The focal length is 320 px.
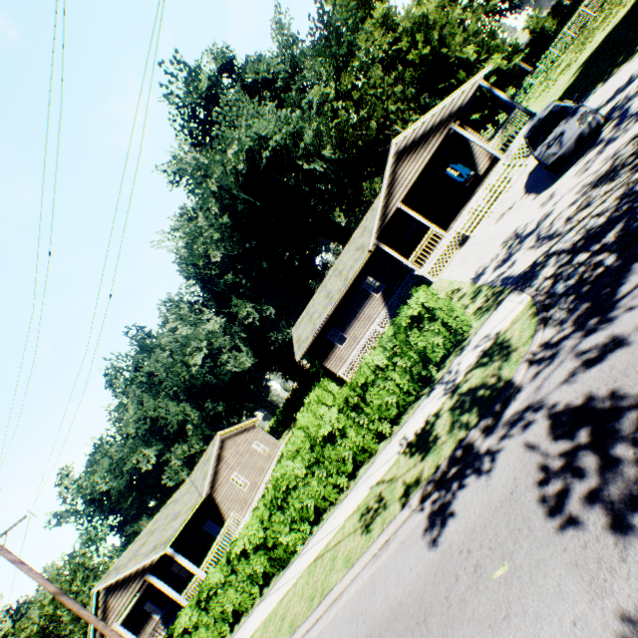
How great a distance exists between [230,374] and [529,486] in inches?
2197

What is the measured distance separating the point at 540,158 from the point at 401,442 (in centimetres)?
1101

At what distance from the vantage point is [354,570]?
7.42m

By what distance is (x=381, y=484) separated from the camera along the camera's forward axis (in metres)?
8.85

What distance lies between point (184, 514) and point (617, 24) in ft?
128

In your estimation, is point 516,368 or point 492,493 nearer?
point 492,493

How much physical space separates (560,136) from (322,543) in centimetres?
1548

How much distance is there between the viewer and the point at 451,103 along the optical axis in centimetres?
1777

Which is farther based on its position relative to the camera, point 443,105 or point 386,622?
point 443,105

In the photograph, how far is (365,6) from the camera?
37.4 meters

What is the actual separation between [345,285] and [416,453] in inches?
671

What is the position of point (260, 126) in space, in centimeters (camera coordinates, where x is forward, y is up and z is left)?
(3422, 2069, 626)

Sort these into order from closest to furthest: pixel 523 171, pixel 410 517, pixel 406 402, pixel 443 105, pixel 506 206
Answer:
1. pixel 410 517
2. pixel 406 402
3. pixel 506 206
4. pixel 523 171
5. pixel 443 105

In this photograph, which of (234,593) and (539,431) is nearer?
(539,431)

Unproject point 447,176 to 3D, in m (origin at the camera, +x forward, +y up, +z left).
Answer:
(22.89, 10.19, -9.19)

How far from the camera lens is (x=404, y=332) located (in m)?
11.2

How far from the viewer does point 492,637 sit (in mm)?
3855

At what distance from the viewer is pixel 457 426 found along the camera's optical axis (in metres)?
7.22

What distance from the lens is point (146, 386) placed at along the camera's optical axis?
5838cm

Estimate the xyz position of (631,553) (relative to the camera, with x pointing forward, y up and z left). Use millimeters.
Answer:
(3160, -2326, -3096)

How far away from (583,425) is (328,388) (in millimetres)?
21958

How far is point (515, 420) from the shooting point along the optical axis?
5801 mm

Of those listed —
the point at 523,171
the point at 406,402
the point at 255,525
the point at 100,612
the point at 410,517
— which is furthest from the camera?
the point at 100,612
